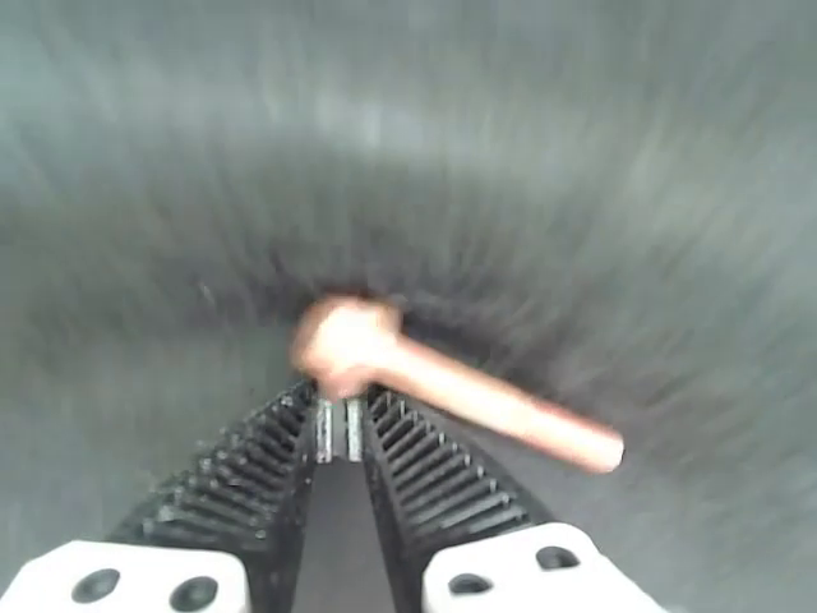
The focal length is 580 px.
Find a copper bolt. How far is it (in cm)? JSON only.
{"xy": [492, 411], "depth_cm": 12.3}
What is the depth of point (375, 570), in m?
0.14
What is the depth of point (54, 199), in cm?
11.3
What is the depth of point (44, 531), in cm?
13.5
